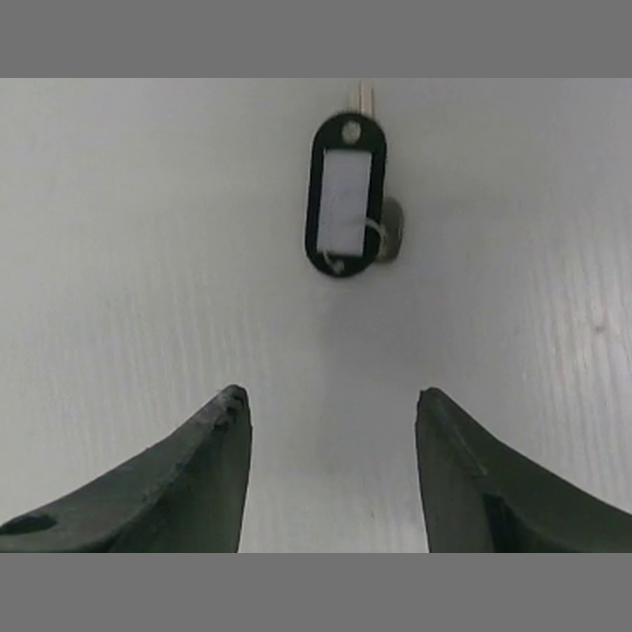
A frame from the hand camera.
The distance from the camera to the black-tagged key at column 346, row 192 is 195 millimetres.
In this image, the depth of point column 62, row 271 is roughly 224 millimetres.
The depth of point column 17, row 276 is 228 millimetres.
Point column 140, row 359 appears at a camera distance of 221 millimetres.
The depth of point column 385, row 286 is 198 millimetres.
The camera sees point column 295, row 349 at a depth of 207 millimetres.
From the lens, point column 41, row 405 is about 232 millimetres away.
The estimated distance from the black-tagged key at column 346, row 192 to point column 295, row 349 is 50 millimetres.
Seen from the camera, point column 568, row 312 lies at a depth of 186 millimetres.
